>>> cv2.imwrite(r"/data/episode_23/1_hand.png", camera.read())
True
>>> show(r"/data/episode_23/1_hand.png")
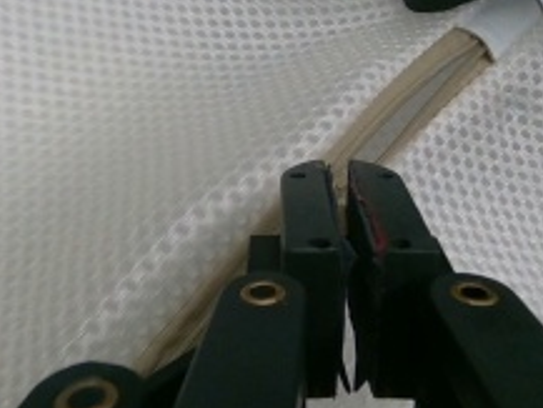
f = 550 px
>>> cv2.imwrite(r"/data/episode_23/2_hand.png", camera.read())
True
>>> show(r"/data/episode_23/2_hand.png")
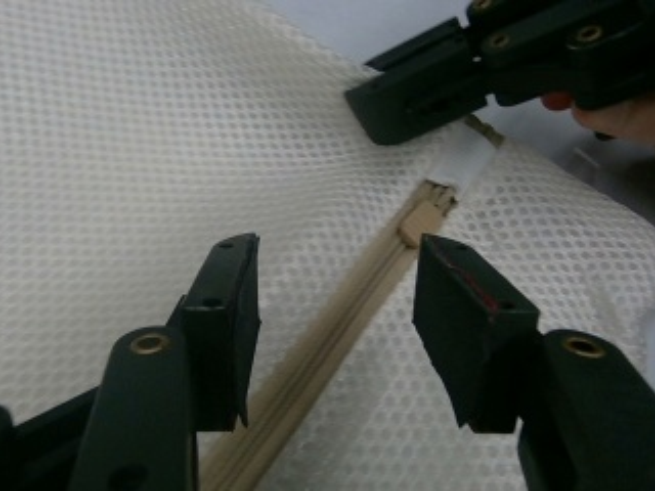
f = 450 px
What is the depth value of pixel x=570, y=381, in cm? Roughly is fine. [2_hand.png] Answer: 7
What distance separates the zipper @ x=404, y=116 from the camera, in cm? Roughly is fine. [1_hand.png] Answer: 14
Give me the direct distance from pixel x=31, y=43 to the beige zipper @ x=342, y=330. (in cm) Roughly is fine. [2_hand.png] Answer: 16
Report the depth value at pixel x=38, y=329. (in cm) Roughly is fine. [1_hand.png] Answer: 10
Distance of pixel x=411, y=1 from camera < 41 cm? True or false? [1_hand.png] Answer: true
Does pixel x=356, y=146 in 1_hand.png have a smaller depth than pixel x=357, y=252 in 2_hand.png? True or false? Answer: true
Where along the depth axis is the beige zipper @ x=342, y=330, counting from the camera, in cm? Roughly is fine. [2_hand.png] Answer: 15
